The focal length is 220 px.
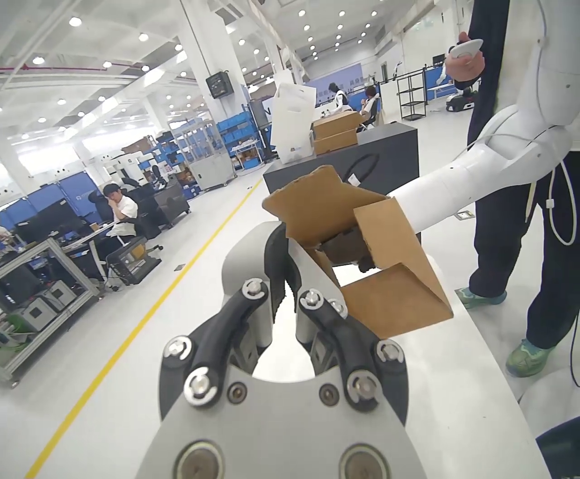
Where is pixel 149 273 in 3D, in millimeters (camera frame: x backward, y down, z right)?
(-2722, 399, -1708)

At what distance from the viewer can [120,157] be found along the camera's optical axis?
3.812 metres

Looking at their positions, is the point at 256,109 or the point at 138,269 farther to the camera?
the point at 256,109

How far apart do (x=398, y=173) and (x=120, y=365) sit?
86.46 inches

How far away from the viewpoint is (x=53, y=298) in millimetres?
2111

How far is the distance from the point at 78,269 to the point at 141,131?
5.496 metres

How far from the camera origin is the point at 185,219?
437.6 cm

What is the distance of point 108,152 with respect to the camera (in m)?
5.709

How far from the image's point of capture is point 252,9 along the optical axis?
4316mm

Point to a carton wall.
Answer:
(327, 266)

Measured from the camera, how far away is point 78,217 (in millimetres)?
2311

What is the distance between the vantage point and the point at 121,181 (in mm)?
3693

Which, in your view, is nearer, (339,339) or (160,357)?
(339,339)

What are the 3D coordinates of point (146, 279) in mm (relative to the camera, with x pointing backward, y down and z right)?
(-2614, 451, -1676)

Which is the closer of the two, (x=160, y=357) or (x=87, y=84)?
(x=160, y=357)

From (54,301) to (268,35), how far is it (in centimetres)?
681.7

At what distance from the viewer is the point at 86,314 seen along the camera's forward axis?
92.79 inches

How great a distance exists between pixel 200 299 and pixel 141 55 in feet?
21.075
